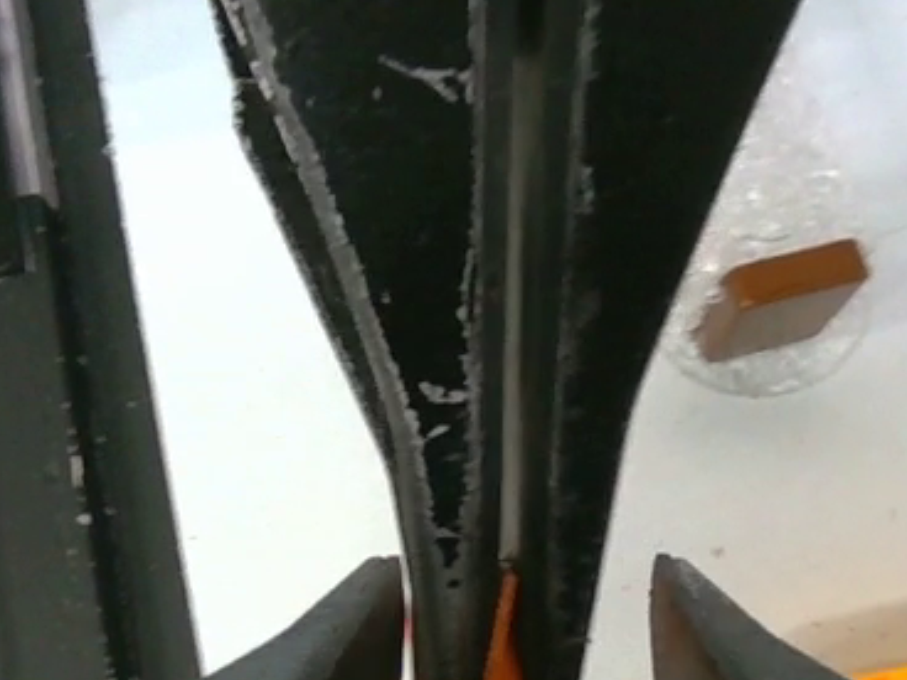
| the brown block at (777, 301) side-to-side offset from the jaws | right by 4.0in |
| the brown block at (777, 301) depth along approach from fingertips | 8.8in |
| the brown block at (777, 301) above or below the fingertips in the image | above |
